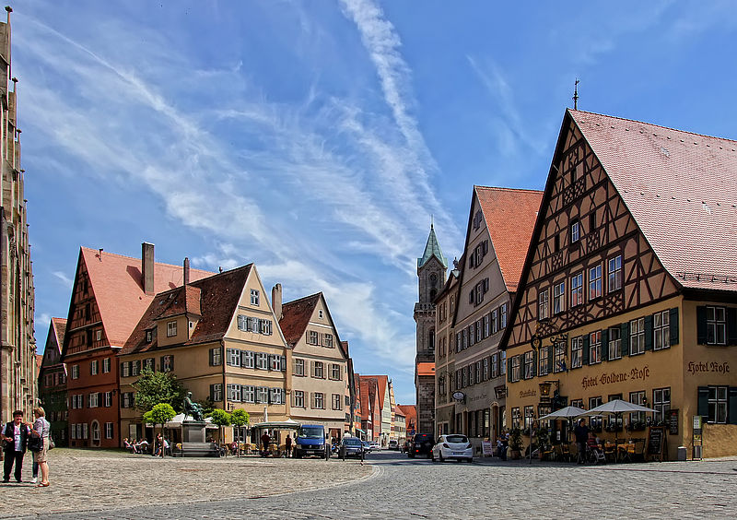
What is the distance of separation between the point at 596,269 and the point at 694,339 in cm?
694

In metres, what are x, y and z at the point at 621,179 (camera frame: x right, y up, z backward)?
(9.13, 2.91, -32.34)

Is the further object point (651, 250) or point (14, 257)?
point (14, 257)

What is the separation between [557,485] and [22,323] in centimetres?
4099

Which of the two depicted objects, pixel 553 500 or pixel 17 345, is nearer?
pixel 553 500

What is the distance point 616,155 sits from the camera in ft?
111

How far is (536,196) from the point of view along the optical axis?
51500mm

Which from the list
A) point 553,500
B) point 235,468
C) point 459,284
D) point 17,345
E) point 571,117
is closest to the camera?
point 553,500

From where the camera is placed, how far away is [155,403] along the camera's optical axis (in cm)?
5622

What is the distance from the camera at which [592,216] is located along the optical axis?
112 ft

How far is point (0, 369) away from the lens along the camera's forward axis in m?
29.8

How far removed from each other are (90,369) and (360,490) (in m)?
54.2

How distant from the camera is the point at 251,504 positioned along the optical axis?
1332 cm

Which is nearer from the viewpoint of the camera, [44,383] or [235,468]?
[235,468]

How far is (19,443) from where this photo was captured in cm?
1756

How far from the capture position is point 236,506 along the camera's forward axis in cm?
1291

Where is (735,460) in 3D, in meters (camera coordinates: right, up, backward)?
(10.74, -5.86, -26.20)

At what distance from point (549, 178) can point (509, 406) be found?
36.8ft

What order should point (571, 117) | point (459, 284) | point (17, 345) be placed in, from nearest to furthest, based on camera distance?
point (571, 117) < point (17, 345) < point (459, 284)

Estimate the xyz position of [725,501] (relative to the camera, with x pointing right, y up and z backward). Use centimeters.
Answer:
(507, -342, -1273)

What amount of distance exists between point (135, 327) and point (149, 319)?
4.84 ft

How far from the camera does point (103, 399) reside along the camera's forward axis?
64938mm

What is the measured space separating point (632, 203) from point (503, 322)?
15374mm
